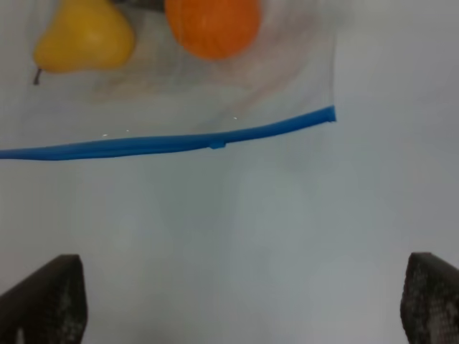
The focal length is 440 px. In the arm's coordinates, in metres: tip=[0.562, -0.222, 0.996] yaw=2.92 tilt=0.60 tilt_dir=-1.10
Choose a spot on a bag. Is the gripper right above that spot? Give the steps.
Bag: at (171, 100)
Going straight down, the gripper lands at: (347, 224)
Offset right in the image ≈ -0.157 m
Offset up in the image ≈ 0.112 m
Image right, in the arm's axes = (cos(yaw), sin(yaw)) = (cos(2.92), sin(2.92)) = (-0.976, 0.220)
Image up, in the arm's axes = (-sin(yaw), cos(yaw)) = (-0.220, -0.976)
Move = offset right × image right + offset up × image up = -0.157 × (-0.976, 0.220) + 0.112 × (-0.220, -0.976) = (0.129, -0.144) m
New position = tip + move = (0.562, -0.222) + (0.129, -0.144) = (0.691, -0.366) m
Distance to move = √(0.129² + (-0.144)²) = 0.193 m
Lined up (within 0.02 m)? 0.193 ≥ 0.02, so no
